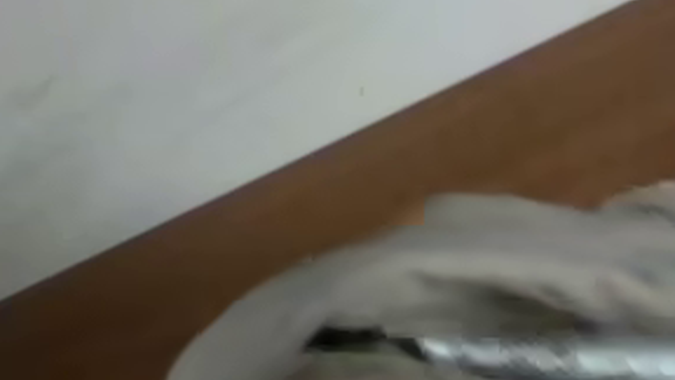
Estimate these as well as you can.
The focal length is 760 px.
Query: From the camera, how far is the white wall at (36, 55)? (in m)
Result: It's roughly 0.452m from the lens.
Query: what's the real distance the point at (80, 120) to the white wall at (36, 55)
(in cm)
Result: Around 6.2cm.
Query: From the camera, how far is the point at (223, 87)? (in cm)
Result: It's about 51.5cm away.
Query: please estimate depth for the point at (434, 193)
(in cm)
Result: Estimated at 52.7cm.
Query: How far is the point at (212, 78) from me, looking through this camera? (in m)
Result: Maybe 0.505m.
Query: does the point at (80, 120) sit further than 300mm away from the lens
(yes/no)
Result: yes
